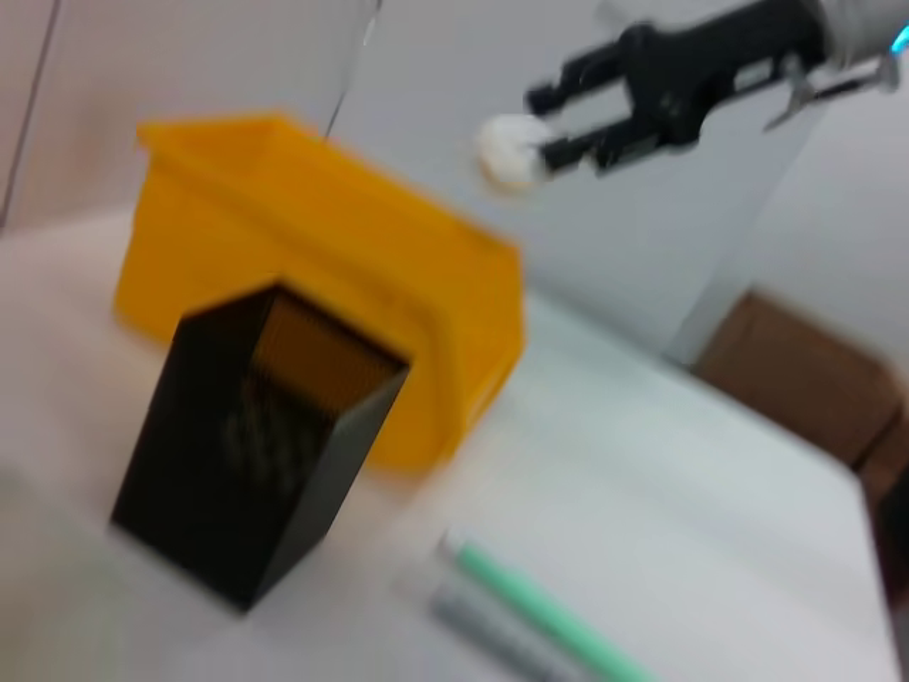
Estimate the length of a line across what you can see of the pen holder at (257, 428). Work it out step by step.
True size ≈ 12.2 cm
Edges: (180, 567), (316, 306)
Size in the image = √((316 − 180)² + (567 − 306)²) = 294 px
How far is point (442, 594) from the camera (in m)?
0.416
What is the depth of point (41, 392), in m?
0.414
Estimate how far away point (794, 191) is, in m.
2.460
